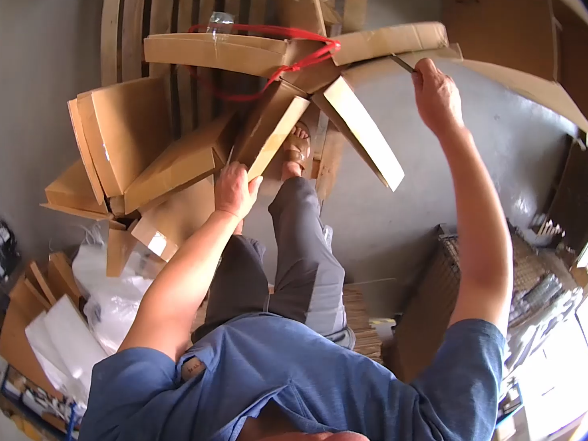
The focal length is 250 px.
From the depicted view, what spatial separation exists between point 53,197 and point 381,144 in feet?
3.303

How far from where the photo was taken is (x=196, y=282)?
378mm

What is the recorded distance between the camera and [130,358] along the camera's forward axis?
204 millimetres

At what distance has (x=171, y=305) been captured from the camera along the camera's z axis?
309mm

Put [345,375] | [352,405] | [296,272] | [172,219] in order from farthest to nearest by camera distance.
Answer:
[172,219]
[296,272]
[345,375]
[352,405]

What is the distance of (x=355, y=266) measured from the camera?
5.158ft

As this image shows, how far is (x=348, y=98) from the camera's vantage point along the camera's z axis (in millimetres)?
446

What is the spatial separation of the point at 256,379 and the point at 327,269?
0.335 m

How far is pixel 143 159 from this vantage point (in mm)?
694

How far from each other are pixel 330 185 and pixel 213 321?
2.552 ft

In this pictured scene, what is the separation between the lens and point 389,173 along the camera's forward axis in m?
0.554

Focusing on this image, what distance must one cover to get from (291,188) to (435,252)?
1.274 m

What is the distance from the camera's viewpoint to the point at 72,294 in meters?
1.116

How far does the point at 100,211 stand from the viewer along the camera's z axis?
55.8cm

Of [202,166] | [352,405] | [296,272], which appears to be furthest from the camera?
[296,272]

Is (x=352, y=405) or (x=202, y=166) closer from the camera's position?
(x=352, y=405)

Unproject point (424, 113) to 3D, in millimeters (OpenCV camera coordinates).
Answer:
(216, -170, 330)

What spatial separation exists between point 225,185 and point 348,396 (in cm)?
43.8

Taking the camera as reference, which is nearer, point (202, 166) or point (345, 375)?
point (345, 375)

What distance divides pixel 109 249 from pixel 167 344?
0.564m

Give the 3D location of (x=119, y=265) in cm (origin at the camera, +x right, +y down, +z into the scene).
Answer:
(-61.2, 16.5, 70.0)

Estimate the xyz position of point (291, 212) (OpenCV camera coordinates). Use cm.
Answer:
(-0.6, -2.1, 60.1)
